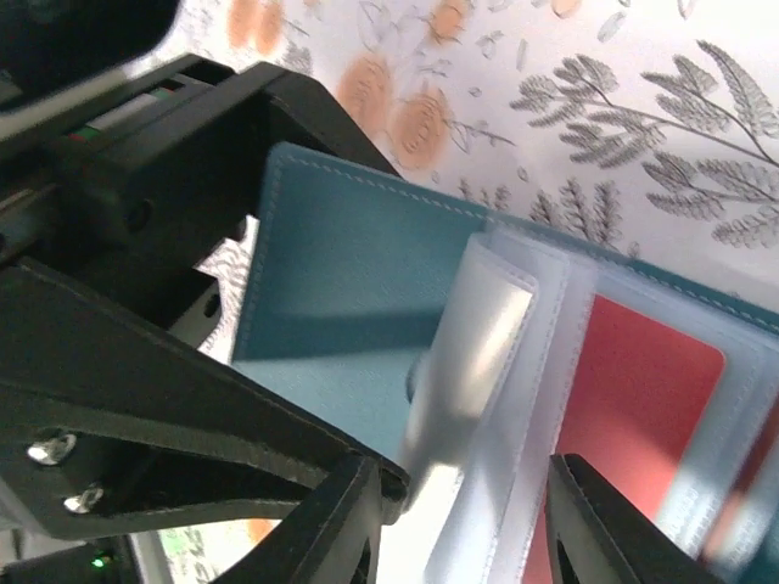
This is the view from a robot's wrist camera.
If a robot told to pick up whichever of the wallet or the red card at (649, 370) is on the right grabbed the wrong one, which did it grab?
the wallet
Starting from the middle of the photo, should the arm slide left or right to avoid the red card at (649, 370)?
left
